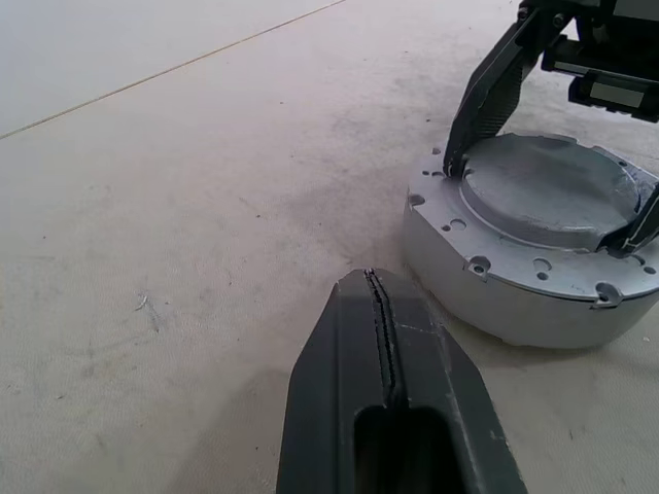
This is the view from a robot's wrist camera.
### How far are the motor housing seen at (459, 277) and pixel (504, 271) from each other?
approximately 0.015 meters

### Please give distance of pixel (230, 454) from pixel (397, 323).
approximately 0.078 meters

### Figure out whether pixel (504, 271) or pixel (397, 323) is nearer the camera.
pixel (397, 323)

### Could you check which is nearer to the camera, the motor housing seen at (459, 277) or pixel (324, 249)?
the motor housing seen at (459, 277)

